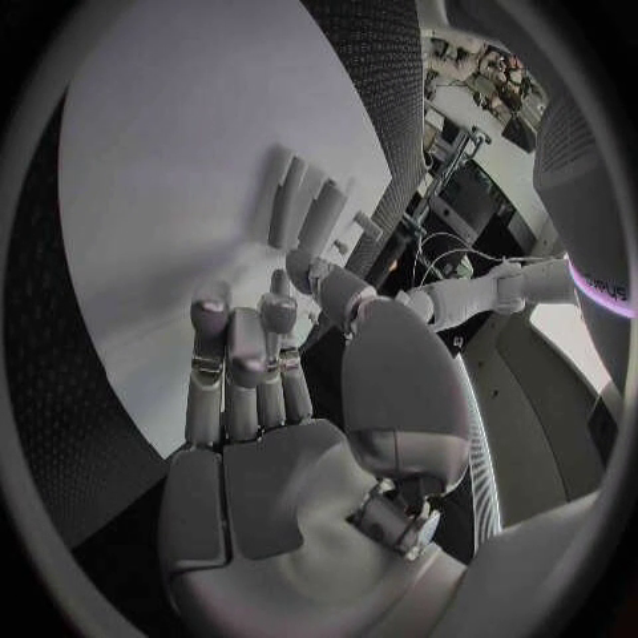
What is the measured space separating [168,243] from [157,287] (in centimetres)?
2.3

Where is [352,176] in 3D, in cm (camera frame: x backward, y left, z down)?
(-17.7, -4.4, -13.1)

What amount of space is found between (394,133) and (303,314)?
282mm

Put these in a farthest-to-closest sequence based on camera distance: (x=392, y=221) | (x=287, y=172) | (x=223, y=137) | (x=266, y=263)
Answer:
(x=392, y=221), (x=266, y=263), (x=287, y=172), (x=223, y=137)

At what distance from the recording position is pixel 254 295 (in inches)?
6.75

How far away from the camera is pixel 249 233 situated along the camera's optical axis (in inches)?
4.72

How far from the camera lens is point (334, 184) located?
12.9 centimetres

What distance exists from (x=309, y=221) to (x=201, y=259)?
85 millimetres

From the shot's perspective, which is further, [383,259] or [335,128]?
[383,259]

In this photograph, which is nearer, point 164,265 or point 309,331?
point 164,265

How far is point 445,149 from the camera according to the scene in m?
0.862

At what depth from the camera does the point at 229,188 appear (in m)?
0.085

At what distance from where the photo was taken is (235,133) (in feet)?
0.221

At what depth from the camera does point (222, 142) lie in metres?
0.066

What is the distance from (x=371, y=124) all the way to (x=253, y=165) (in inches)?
5.50

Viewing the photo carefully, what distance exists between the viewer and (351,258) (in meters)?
0.385

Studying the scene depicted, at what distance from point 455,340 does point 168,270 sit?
327.4cm

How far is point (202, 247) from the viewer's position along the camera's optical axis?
0.311 feet

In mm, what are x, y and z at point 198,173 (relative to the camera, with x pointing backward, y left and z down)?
(-66, 57, -58)

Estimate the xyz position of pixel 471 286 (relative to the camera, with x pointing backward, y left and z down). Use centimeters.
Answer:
(-40.8, -46.3, -7.8)

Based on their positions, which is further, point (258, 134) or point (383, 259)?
point (383, 259)

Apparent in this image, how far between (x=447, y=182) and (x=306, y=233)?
1230 millimetres

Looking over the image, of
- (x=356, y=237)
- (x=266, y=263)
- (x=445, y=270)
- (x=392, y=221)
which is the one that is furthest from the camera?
(x=445, y=270)
